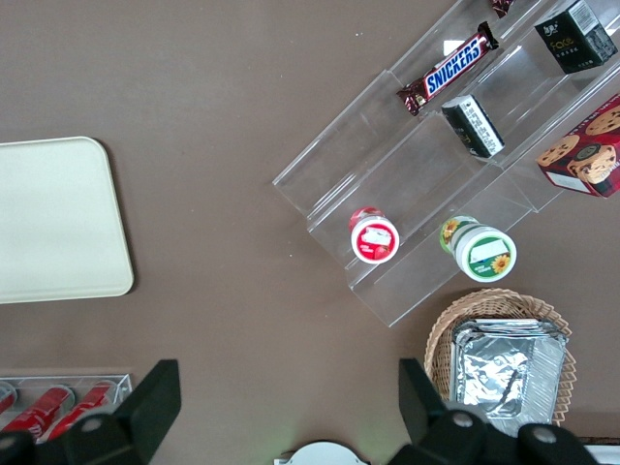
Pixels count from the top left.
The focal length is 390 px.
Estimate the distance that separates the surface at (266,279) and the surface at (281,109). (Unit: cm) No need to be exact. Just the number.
27
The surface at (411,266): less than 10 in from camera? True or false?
false
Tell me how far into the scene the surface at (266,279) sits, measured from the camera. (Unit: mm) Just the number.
634
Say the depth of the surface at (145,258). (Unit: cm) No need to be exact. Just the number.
63
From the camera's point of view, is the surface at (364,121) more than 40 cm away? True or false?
true
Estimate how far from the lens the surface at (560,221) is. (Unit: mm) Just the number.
602
